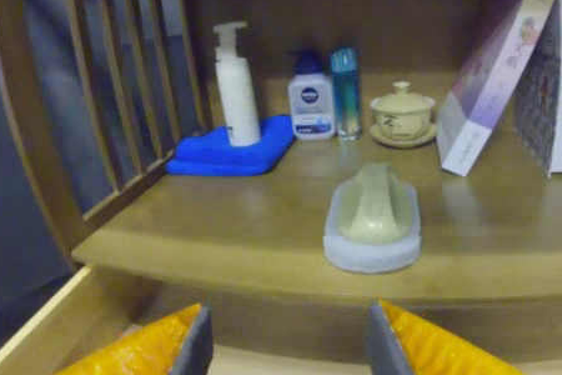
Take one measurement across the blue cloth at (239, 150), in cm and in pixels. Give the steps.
Physical span ≈ 16.6 cm
Endpoints: (168, 167), (292, 139)
Span in the image = √((292 - 168)² + (167 - 139)²) = 127 px
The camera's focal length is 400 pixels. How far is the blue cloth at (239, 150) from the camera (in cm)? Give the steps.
Distance from the camera = focal length · physical span / span in the image = 400 · 16.6 / 127 = 52.3 cm
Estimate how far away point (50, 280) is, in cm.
104.6
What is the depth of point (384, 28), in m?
0.508
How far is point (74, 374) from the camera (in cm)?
8.4
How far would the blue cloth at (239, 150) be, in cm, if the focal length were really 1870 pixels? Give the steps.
Distance from the camera = focal length · physical span / span in the image = 1870 · 16.6 / 127 = 244.4 cm
